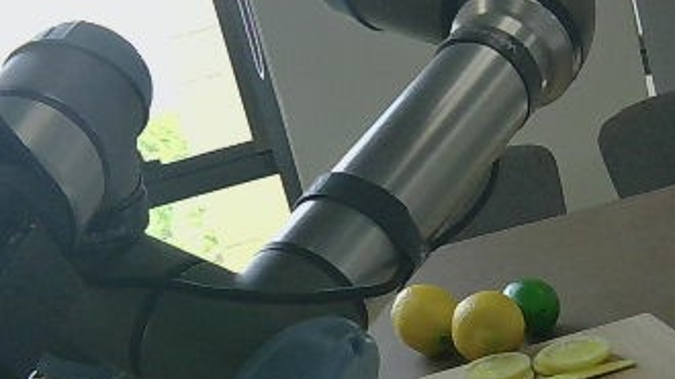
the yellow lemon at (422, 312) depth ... 36.5 inches
